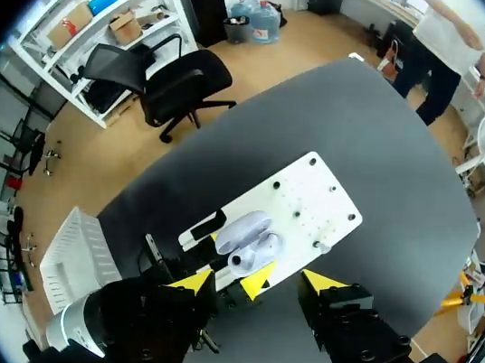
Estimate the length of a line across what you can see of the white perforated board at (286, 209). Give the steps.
Real size ≈ 16.0 cm
Opposite edges: (266, 179), (318, 257)
Size in pixels = sqrt((318 - 266)^2 + (257 - 179)^2) = 94 px
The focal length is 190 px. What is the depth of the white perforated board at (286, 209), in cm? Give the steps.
Depth = focal length * real size / size in pixels = 190 * 16.0 / 94 = 32.3 cm
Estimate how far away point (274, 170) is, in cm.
34.4
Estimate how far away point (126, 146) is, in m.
1.230
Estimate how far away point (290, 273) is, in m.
0.304
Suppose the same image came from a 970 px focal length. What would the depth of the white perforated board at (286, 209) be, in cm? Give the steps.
Depth = focal length * real size / size in pixels = 970 * 16.0 / 94 = 165.1 cm
